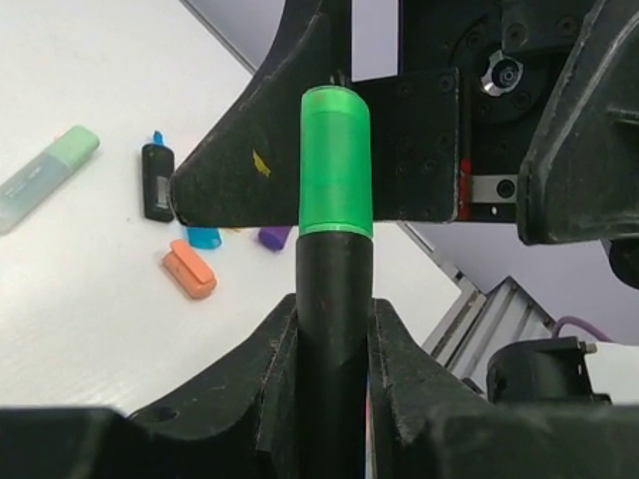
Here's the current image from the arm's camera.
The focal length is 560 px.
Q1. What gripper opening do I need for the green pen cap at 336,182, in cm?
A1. 1.6 cm

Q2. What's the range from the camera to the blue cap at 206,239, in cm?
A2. 45.1 cm

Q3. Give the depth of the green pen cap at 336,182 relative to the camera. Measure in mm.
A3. 119 mm

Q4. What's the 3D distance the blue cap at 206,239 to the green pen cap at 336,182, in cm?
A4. 35.3 cm

